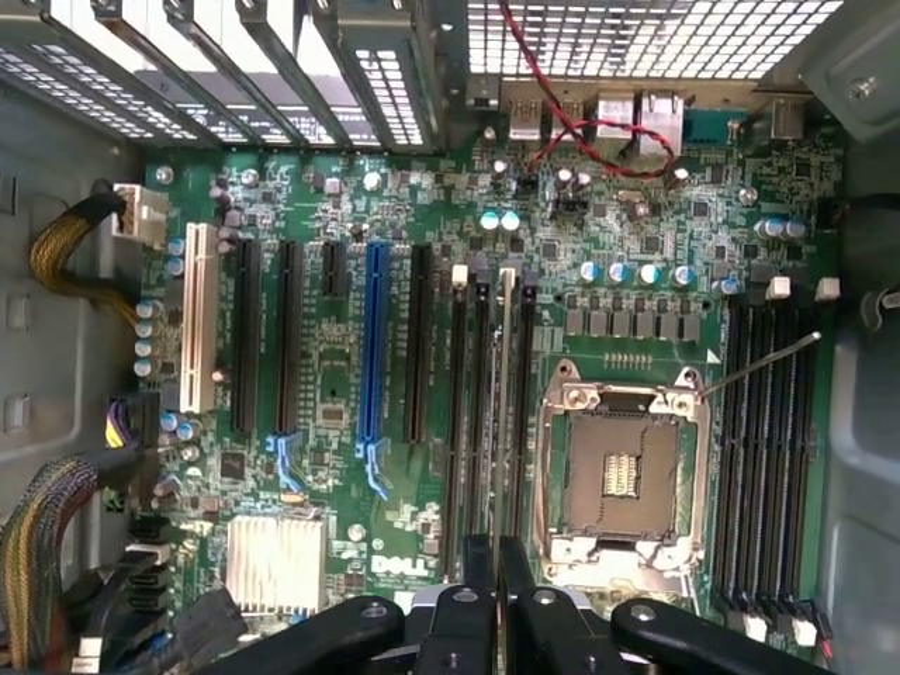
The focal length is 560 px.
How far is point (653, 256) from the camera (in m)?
0.253
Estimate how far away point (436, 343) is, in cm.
26.0
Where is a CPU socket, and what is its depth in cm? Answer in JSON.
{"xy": [619, 478], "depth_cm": 25.5}
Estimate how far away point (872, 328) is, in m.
0.228
